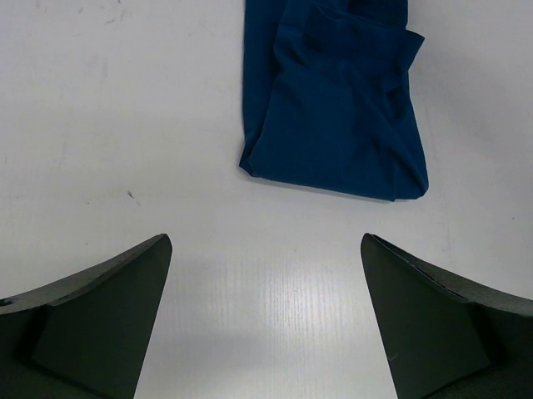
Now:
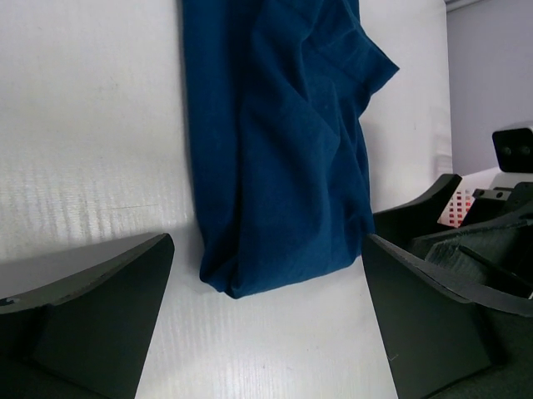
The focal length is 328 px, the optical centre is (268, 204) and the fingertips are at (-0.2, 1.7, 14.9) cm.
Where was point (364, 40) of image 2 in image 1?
[371, 28]
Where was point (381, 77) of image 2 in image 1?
[406, 51]
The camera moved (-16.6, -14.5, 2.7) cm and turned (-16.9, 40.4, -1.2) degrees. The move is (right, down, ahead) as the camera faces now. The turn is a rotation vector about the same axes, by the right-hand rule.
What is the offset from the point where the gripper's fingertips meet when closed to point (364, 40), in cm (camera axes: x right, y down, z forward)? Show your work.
Same point in image 1: (371, 28)
Lens distortion: small
Corrected for the turn = (371, 28) rotated by (16.9, -40.4, 1.2) degrees = (129, -136)
Parallax in x = 129 − 364 = -235 px
Pixels from centre = 129 − 268 = -139 px
Depth = (focal length × move right − pixels from centre × move ahead) ÷ parallax = (328 × (-16.6) − (-139) × 2.7) ÷ (-235) = (-5444.8 − (-375.3)) ÷ (-235) = -5069.5 ÷ (-235) = 21.6 cm
Right of the camera ≈ 6.4 cm
Down from the camera ≈ -11.0 cm
From the fingertips = (right, down, depth) − fingertips = (6.4, -11.0, 21.6) − (-0.2, 1.7, 14.9) = (6.6, -12.7, 6.7) cm
Between the fingers? no
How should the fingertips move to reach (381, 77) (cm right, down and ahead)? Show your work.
Same point in image 1: (406, 51)
Lens distortion: small
Corrected for the turn = (406, 51) rotated by (16.9, -40.4, 1.2) degrees = (170, -80)
Parallax in x = 170 − 381 = -211 px
Pixels from centre = 170 − 268 = -98 px
Depth = (focal length × move right − pixels from centre × move ahead) ÷ parallax = (328 × (-16.6) − (-98) × 2.7) ÷ (-211) = (-5444.8 − (-264.6)) ÷ (-211) = -5180.2 ÷ (-211) = 24.6 cm
Right of the camera = (x − centre x) × depth ÷ focal length = (381 − 268) × 24.6 ÷ 328 = 8.5 cm
Down from the camera = (y − centre y) × depth ÷ focal length = (77 − 204) × 24.6 ÷ 328 = -9.5 cm
From the fingertips = (right, down, depth) − fingertips = (8.5, -9.5, 24.6) − (-0.2, 1.7, 14.9) = (8.7, -11.2, 9.7) cm
Between the fingers? no
